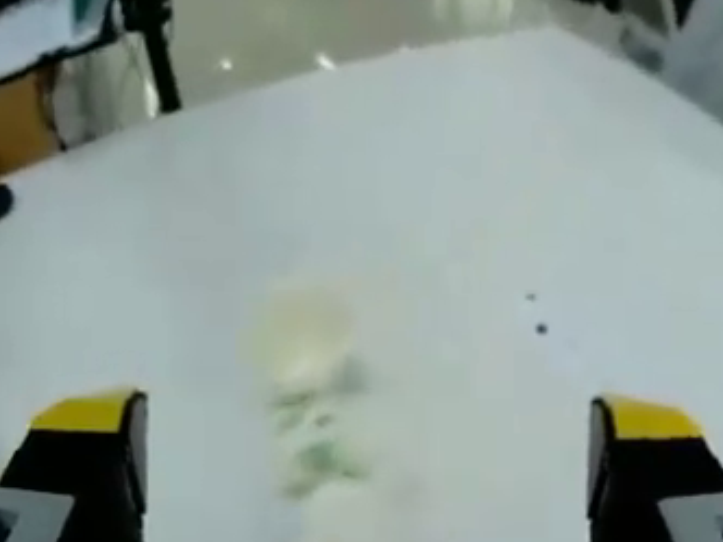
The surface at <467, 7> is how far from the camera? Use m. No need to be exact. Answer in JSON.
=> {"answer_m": 3.25}
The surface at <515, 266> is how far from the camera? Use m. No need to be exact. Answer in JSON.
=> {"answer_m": 0.41}
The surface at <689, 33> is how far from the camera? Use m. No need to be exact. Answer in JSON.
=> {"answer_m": 0.62}
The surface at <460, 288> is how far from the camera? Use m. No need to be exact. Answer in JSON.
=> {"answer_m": 0.40}
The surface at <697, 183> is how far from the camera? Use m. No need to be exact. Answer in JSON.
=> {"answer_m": 0.50}
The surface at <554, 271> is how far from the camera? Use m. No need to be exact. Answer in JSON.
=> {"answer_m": 0.41}
